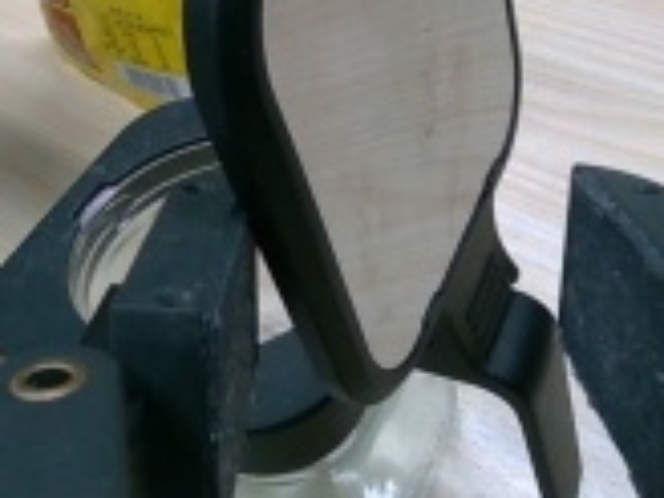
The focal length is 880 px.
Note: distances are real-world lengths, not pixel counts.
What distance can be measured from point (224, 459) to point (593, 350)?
0.139ft

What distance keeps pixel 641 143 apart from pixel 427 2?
0.665 feet

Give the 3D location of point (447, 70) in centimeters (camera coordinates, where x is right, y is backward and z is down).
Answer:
(1.4, -10.6, -2.2)

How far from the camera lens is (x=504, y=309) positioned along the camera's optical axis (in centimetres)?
15.0

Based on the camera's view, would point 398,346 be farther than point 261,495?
No

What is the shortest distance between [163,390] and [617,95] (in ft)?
0.851

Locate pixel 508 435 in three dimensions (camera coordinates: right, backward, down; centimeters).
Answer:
(4.3, -21.9, 4.5)

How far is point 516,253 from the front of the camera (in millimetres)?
256

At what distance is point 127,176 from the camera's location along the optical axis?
0.589 feet

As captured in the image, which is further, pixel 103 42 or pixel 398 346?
pixel 103 42

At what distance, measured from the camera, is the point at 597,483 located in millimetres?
207

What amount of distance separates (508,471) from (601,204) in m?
0.135

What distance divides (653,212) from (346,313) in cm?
3.3

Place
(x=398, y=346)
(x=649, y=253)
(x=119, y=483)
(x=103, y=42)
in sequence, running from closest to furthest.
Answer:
(x=119, y=483) < (x=649, y=253) < (x=398, y=346) < (x=103, y=42)

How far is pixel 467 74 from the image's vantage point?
11.2 centimetres

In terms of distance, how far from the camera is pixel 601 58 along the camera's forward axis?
31.2 cm

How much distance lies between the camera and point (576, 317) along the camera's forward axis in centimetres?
10.0

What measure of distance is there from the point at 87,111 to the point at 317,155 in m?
0.273

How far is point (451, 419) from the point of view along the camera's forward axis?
0.224 metres

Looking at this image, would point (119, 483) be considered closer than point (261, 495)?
Yes

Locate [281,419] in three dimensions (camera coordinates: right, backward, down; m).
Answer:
(-0.007, -0.126, 0.024)

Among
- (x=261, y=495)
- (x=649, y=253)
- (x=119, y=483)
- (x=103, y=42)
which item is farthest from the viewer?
(x=103, y=42)

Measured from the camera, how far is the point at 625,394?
0.087 m
